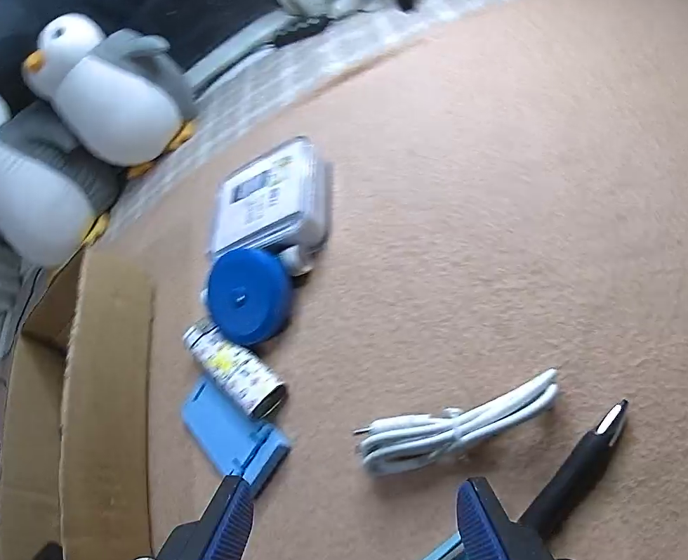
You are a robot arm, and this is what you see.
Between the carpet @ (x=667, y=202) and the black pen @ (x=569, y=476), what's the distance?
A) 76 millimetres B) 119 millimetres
B)

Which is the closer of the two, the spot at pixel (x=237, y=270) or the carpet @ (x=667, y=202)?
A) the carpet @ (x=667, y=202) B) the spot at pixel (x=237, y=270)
A)

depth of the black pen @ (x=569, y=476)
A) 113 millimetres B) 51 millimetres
A)

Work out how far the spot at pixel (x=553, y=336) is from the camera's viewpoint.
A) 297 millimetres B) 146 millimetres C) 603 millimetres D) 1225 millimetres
B)

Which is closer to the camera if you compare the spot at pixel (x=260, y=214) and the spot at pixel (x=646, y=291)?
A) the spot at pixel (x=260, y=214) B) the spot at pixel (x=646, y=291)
B)

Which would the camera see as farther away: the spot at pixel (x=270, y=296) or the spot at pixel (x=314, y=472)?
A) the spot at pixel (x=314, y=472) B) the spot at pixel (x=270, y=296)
B)

